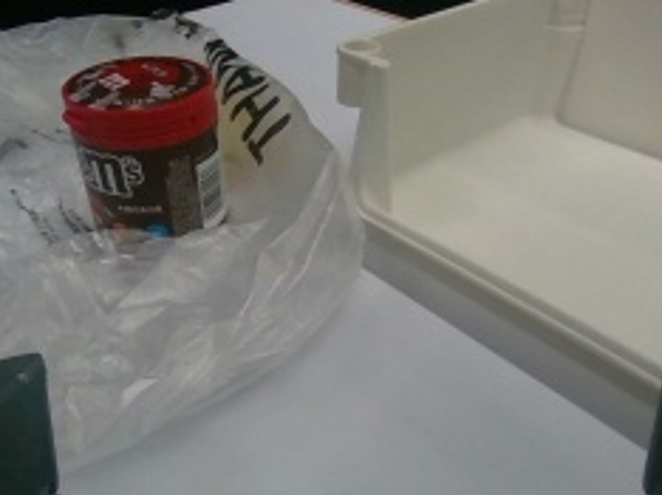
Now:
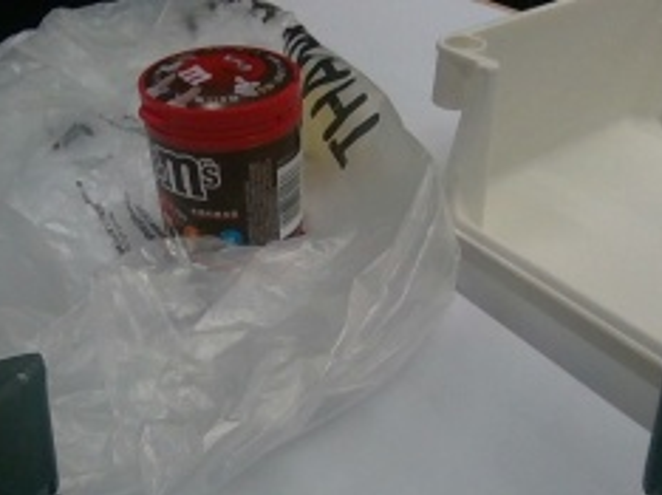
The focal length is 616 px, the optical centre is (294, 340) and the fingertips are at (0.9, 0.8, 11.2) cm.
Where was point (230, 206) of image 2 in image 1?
[154, 201]
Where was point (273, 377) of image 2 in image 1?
[188, 341]
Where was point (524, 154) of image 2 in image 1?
[431, 149]
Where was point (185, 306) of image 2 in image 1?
[111, 290]
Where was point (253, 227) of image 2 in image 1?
[177, 221]
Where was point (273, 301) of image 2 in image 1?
[191, 280]
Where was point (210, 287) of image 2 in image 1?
[136, 273]
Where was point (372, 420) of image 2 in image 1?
[290, 384]
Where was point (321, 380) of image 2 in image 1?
[232, 342]
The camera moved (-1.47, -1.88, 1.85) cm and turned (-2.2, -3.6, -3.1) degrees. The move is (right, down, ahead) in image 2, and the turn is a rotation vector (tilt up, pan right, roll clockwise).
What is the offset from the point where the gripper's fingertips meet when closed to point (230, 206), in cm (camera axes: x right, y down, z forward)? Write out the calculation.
In image 1: (154, 201)
Lens distortion: small
Without the rotation = (154, 201) rotated by (2.2, 3.6, 3.1) degrees = (201, 171)
Shift in y = 171 − 206 = -35 px
Pixels from centre = 171 − 340 = -169 px
Depth = (focal length × move down − pixels from centre × move ahead) / shift = (616 × (-1.88) − (-169) × 1.85) / (-35) = (-1158.08 − (-312.65)) / (-35) = -845.43 / (-35) = 24.2 cm
Right of the camera = (x − centre x) × depth / focal length = (230 − 294) × 24.2 / 616 = -2.5 cm
Down from the camera = (y − centre y) × depth / focal length = (206 − 340) × 24.2 / 616 = -5.3 cm
Offset = (right, down, depth) − fingertips = (-2.5, -5.3, 24.2) − (0.9, 0.8, 11.2) = (-3.4, -6.1, 13.0) cm
Would closing now pinch that exact spot? no
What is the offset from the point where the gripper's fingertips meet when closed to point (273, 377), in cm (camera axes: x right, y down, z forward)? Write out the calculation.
In image 1: (188, 341)
Lens distortion: small
Without the rotation = (188, 341) rotated by (2.2, 3.6, 3.1) degrees = (228, 313)
Shift in y = 313 − 377 = -64 px
Pixels from centre = 313 − 340 = -27 px
Depth = (focal length × move down − pixels from centre × move ahead) / shift = (616 × (-1.88) − (-27) × 1.85) / (-64) = (-1158.08 − (-49.95)) / (-64) = -1108.13 / (-64) = 17.3 cm
Right of the camera = (x − centre x) × depth / focal length = (273 − 294) × 17.3 / 616 = -0.6 cm
Down from the camera = (y − centre y) × depth / focal length = (377 − 340) × 17.3 / 616 = 1.0 cm
Offset = (right, down, depth) − fingertips = (-0.6, 1.0, 17.3) − (0.9, 0.8, 11.2) = (-1.5, 0.2, 6.1) cm
Would closing now pinch that exact spot? no
